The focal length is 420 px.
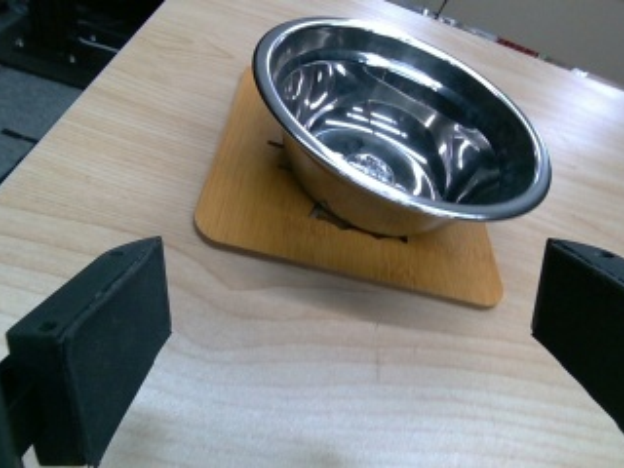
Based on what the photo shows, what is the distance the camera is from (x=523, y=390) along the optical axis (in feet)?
0.542

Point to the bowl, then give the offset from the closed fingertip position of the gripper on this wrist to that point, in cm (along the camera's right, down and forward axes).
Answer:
(400, 121), offset (3.9, -6.9, 12.4)

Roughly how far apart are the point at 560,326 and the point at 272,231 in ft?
0.369

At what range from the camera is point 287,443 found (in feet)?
0.420

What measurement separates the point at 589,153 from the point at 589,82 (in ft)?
0.527

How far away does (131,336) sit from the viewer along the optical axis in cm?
7.5

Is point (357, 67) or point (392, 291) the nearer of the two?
point (392, 291)

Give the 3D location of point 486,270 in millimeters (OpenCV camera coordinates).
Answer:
(82, 17, 198)

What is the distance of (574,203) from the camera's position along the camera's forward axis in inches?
10.49

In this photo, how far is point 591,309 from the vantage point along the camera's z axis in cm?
8.1

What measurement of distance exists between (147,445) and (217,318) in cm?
4.4

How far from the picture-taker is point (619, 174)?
0.314 meters

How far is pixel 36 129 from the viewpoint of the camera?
1.056 meters

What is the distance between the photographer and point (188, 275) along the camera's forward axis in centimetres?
15.4

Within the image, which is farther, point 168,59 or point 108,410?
point 168,59

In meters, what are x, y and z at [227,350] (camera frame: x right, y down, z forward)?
(-0.028, 0.039, 0.141)

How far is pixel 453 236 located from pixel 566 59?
1.545 meters

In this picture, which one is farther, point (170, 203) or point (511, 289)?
point (511, 289)
